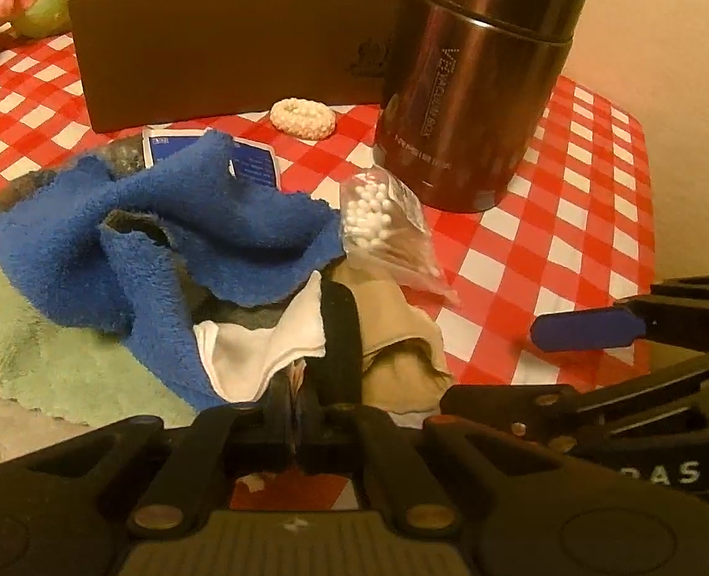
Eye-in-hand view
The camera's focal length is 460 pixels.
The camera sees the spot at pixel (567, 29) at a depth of 22 cm.
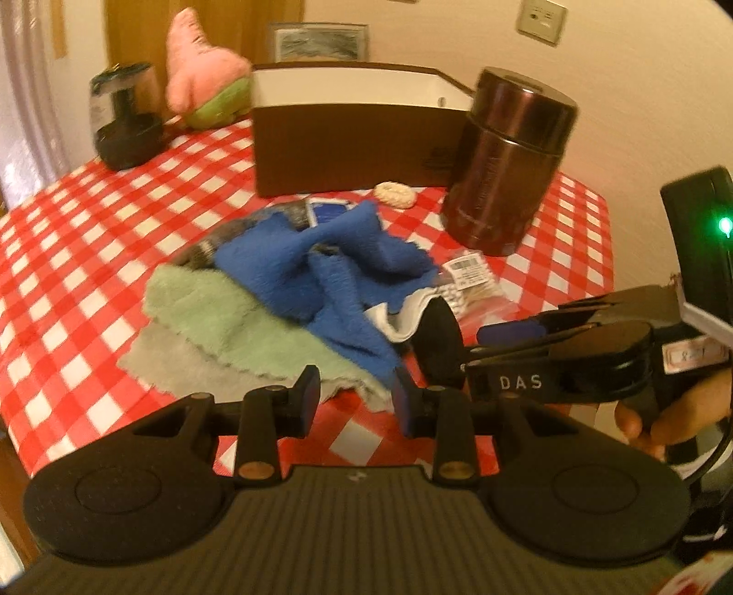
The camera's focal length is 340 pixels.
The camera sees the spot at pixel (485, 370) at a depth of 14 cm.
